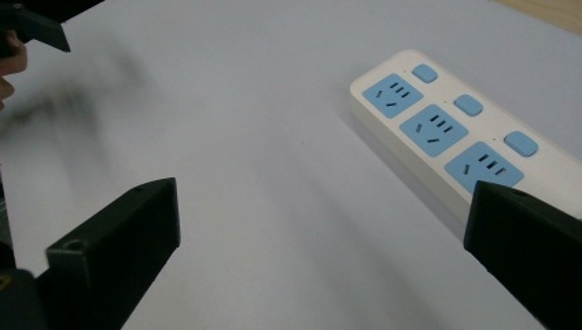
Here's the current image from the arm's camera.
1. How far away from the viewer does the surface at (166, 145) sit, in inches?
Approximately 11.5 in
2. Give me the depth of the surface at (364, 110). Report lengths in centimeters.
Approximately 23.6 cm
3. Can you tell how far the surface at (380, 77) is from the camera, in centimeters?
Approximately 24.1 cm
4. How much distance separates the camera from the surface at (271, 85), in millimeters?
Approximately 300 mm
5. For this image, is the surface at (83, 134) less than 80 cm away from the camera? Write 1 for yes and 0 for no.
1
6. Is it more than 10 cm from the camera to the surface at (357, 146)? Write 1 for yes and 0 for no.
1
